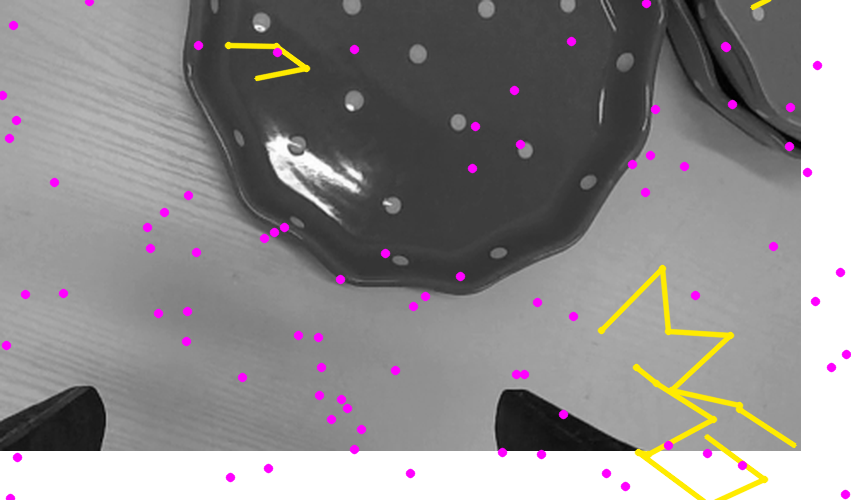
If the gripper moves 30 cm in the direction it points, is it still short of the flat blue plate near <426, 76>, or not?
nope

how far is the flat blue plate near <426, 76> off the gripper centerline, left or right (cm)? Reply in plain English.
That's 4.6 cm right.

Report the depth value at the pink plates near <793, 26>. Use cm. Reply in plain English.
I'd say 27.9 cm.

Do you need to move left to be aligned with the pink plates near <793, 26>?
nope

